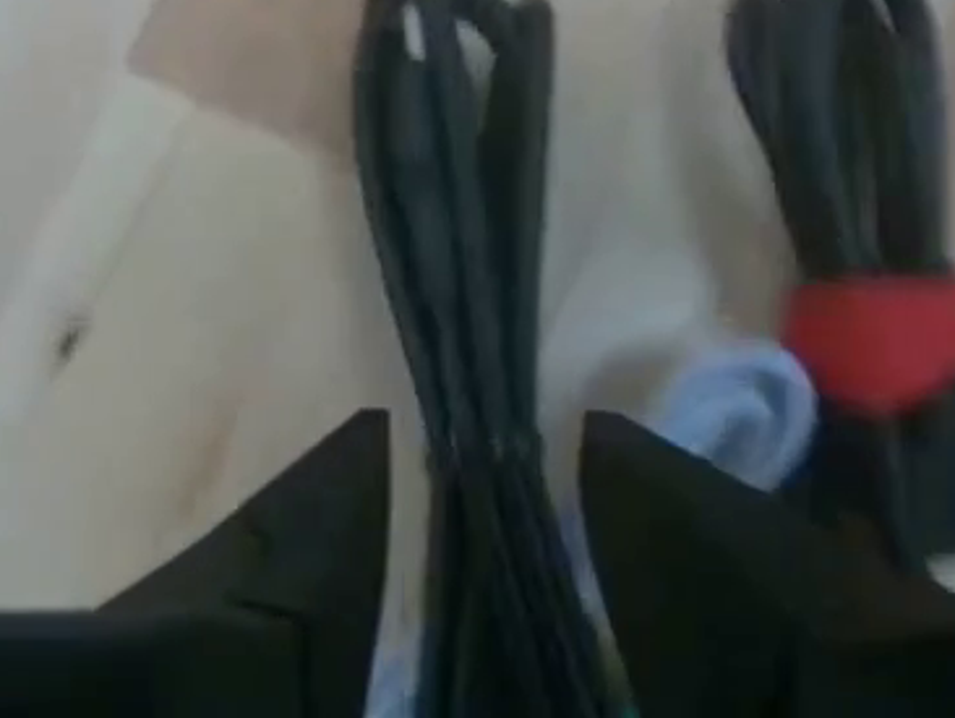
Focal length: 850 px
[request] Which horizontal and vertical shift centers the end effector on the red strap? Measure in cm. Answer in JSON. Count left and up as positive.
[reply] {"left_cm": -6.0, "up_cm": 0.6}
[request] How far must the jaws travel forward to reach the level of the red strap? Measure in cm. Answer in JSON.
[reply] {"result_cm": 2.3}
